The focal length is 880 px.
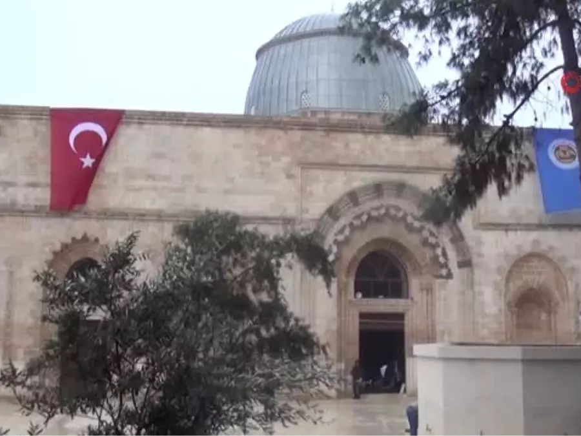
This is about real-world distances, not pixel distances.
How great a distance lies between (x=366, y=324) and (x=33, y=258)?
8.25 metres

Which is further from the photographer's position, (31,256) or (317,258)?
(31,256)

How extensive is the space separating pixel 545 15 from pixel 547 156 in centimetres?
1359

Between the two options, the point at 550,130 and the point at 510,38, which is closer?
the point at 510,38

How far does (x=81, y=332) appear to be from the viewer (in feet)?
21.2

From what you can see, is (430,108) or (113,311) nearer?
(113,311)

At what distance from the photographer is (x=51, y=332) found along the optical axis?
1934cm

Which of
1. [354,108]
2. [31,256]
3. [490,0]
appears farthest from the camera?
[354,108]

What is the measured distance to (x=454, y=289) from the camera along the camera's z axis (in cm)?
2195

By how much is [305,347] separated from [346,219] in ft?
24.9

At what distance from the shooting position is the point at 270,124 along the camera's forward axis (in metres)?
22.0

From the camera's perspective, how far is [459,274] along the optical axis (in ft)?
72.2

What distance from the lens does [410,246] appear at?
73.1 feet

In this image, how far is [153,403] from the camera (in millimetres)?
6342

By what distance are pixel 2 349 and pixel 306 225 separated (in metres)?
7.59

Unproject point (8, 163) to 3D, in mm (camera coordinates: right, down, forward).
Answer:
(-6645, -1295, 20987)

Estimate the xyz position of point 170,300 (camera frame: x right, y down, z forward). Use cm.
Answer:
(-89, 61, 656)

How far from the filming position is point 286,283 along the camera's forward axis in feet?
69.5

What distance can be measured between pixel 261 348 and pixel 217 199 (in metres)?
13.1

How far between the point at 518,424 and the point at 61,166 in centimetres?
1394

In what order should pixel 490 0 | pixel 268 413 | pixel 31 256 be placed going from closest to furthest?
pixel 268 413 < pixel 490 0 < pixel 31 256

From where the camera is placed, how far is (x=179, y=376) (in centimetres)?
626

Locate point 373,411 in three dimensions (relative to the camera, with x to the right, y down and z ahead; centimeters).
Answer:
(170, 397, 1802)
